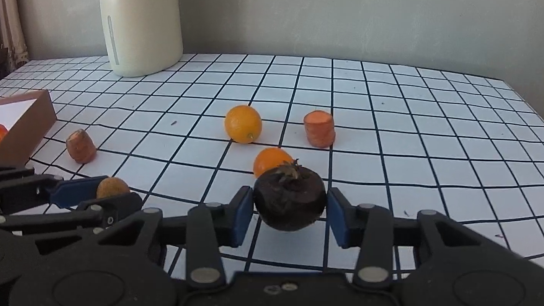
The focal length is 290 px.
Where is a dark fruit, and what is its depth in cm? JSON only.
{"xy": [289, 195], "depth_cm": 13.5}
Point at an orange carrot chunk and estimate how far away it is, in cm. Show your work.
Location: (319, 124)
Edge pixels: (316, 110), (323, 148)
Span in the image = sqrt((323 - 316)^2 + (148 - 110)^2) = 39 px
Physical span: about 3.5 cm
Depth = focal length * physical span / span in the image = 290 * 3.5 / 39 = 26.0 cm
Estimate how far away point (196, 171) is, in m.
0.231
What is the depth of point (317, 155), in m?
0.250
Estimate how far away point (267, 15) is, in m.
0.461
